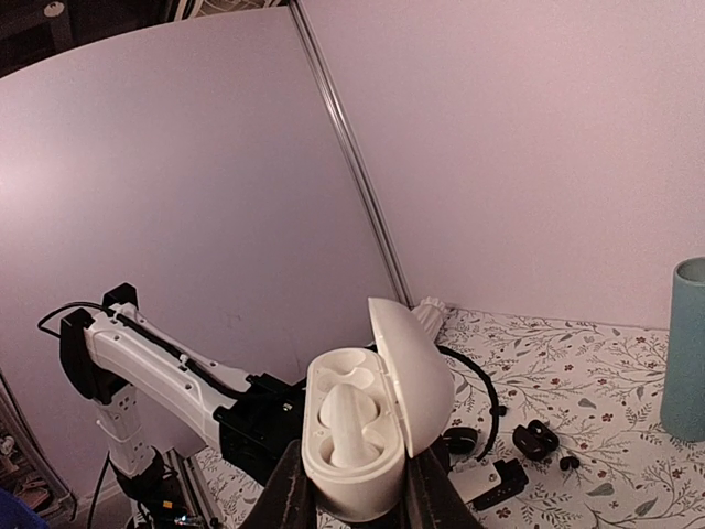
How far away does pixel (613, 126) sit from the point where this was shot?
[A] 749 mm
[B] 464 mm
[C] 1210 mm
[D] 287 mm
[B]
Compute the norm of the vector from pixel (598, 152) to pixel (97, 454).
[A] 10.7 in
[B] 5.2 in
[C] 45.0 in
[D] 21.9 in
[C]
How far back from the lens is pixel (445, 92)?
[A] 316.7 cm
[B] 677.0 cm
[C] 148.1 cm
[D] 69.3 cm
[D]
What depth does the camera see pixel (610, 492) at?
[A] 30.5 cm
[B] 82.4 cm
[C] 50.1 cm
[A]
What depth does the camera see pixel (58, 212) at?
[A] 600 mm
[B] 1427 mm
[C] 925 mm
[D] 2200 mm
[A]
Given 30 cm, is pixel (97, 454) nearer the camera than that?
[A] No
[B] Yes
[A]
